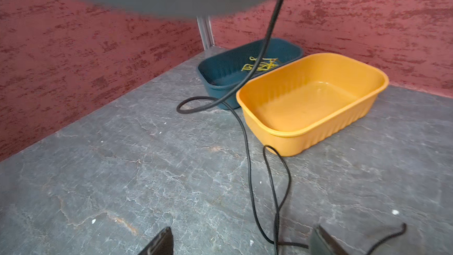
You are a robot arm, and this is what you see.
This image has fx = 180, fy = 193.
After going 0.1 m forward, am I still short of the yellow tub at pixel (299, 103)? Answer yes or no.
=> Yes.
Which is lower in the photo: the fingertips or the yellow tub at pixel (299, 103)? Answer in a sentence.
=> The fingertips are lower in the photo.
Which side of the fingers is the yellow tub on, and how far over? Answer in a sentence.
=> Measured sideways from the fingers, the position of the yellow tub is 0.137 m right.
